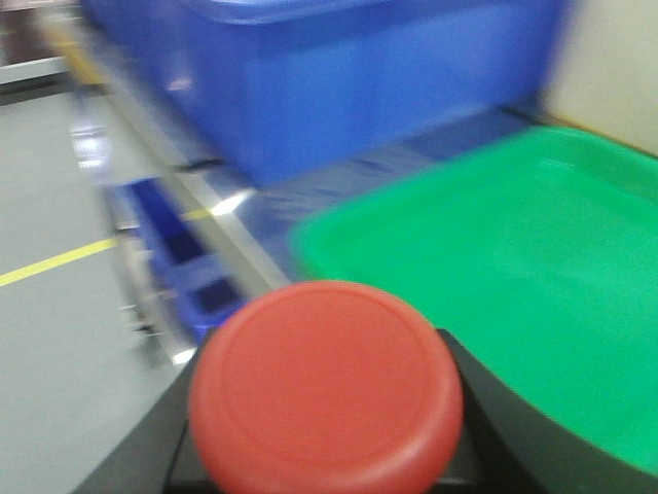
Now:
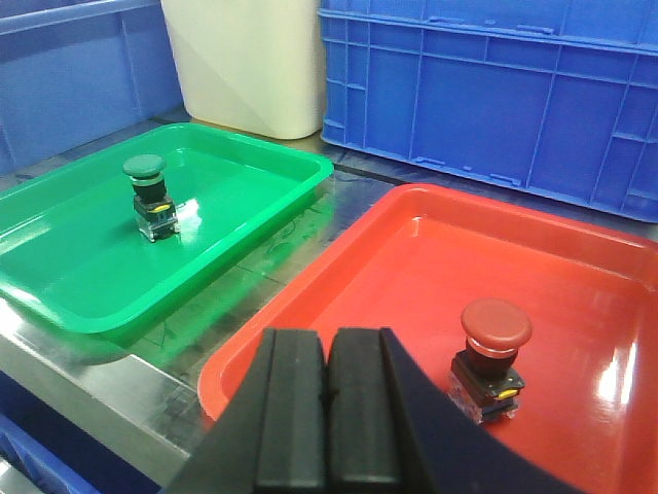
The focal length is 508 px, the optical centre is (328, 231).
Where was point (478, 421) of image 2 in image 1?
out of view
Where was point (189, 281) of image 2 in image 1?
out of view
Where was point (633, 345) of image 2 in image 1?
out of view
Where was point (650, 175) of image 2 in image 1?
out of view
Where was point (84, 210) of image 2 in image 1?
[458, 238]
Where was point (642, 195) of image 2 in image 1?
out of view
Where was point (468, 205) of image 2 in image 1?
out of view
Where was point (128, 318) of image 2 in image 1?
out of view
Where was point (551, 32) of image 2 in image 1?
out of view
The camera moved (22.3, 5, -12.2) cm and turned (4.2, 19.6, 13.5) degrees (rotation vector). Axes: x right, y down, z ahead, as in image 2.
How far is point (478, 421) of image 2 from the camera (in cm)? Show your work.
Same point in image 1: out of view, so can't triangulate
Depth: about 30.5 cm
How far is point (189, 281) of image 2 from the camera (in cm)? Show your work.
Same point in image 1: out of view, so can't triangulate
Depth: about 40.6 cm
